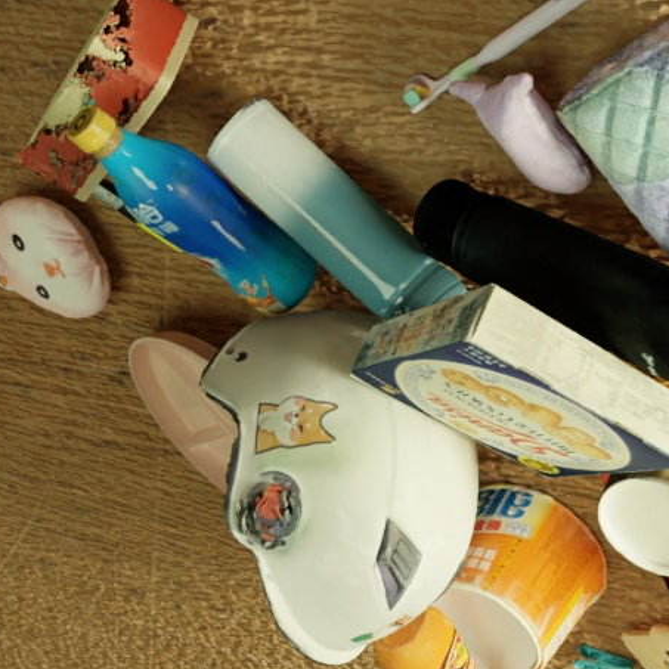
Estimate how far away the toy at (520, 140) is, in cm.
90.3
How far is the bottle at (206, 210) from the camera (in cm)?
101.0
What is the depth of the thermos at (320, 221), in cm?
99.8
